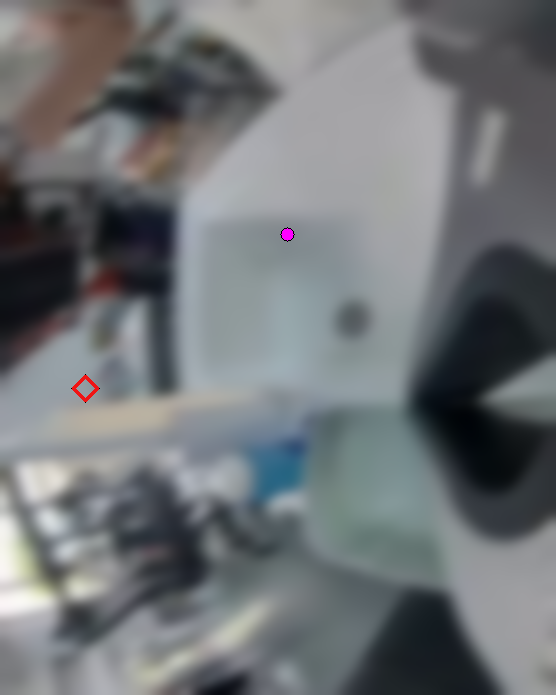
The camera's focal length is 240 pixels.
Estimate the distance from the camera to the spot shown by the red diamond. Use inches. 125.4 inches.
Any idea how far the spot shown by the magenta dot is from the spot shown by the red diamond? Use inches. 162.8 inches.
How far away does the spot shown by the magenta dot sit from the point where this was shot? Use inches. 16.6 inches.
